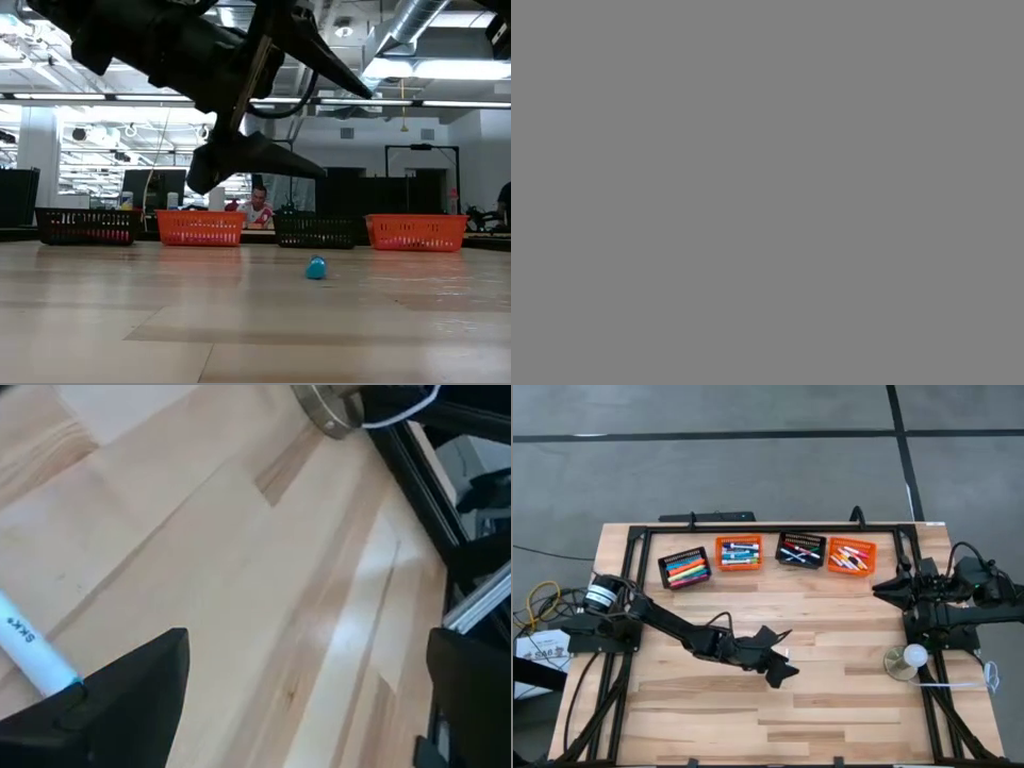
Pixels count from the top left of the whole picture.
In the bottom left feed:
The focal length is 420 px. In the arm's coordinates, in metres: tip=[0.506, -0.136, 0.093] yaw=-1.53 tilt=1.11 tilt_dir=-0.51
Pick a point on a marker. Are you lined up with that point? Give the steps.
Marker: at (15, 630)
Going straight down, the gripper lands at: (123, 709)
Error right in the image: about -0.049 m
Error up in the image: about 0.016 m
Image right, in the arm's axes = (cos(yaw), sin(yaw)) = (cos(-1.53), sin(-1.53)) = (0.041, -0.999)
Image up, in the arm's axes = (-sin(yaw), cos(yaw)) = (0.999, 0.041)
Move = error right * image right + error up * image up = -0.049 * (0.041, -0.999) + 0.016 * (0.999, 0.041) = (0.014, 0.050) m
New position = tip + move = (0.506, -0.136) + (0.014, 0.050) = (0.520, -0.086) m
Length of the move = sqrt(0.014^2 + 0.050^2) = 0.052 m
Lined up (within 0.02 m)? 0.052 >= 0.02, so no
